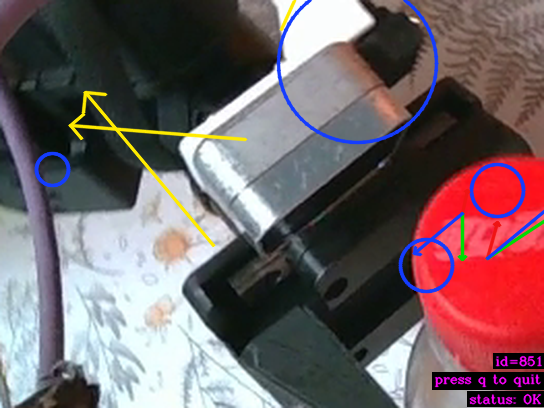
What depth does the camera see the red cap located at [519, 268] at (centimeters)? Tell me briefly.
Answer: About 10.0 cm from the camera.
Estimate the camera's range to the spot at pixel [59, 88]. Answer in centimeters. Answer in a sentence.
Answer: It's about 26.7 cm away.
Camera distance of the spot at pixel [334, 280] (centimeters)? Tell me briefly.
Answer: Roughly 18.1 cm from the viewpoint.
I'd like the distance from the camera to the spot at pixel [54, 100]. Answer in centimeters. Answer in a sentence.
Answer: It's about 27.5 cm away.
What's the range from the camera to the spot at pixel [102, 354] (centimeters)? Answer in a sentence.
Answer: That's 43.5 cm.
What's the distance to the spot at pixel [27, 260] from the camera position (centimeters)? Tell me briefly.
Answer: 48.2 cm.
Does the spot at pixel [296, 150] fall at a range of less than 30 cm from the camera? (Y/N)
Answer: Y
